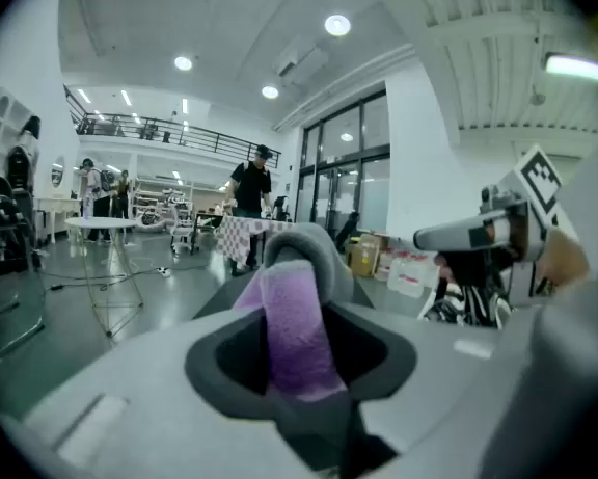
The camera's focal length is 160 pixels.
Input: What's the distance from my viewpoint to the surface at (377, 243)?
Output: 2.65 meters, roughly.
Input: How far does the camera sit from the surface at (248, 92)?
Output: Depth: 4.15 meters.
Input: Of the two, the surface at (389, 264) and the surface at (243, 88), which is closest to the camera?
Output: That would be the surface at (389, 264).
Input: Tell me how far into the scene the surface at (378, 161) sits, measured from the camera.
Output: Somewhere near 3.28 meters.
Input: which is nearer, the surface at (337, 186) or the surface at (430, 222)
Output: The nearer one is the surface at (430, 222).
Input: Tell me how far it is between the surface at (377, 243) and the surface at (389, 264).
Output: Straight line: 0.45 meters.
